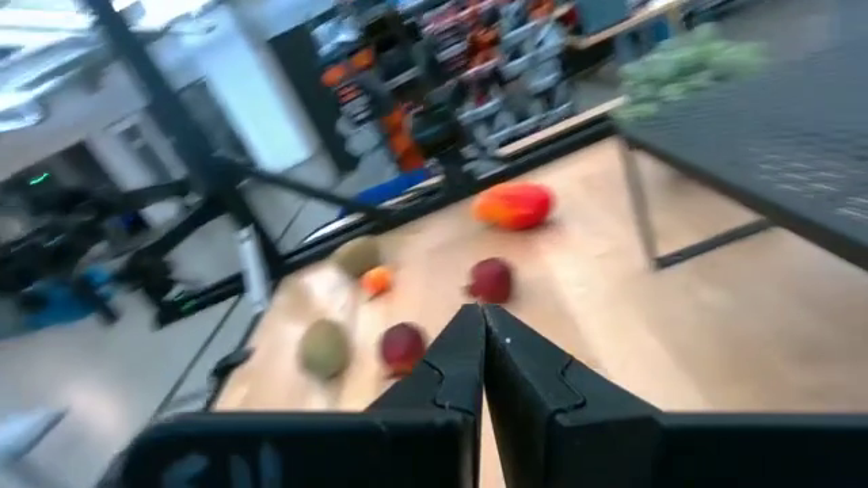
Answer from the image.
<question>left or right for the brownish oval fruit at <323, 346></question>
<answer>left</answer>
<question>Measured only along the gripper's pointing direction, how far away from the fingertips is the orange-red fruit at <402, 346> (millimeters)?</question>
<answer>247 millimeters</answer>
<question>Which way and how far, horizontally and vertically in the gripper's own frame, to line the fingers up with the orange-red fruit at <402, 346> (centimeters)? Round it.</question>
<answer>left 4 centimeters, then down 17 centimeters</answer>
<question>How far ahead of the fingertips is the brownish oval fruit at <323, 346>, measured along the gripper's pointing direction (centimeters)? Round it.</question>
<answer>30 centimeters</answer>
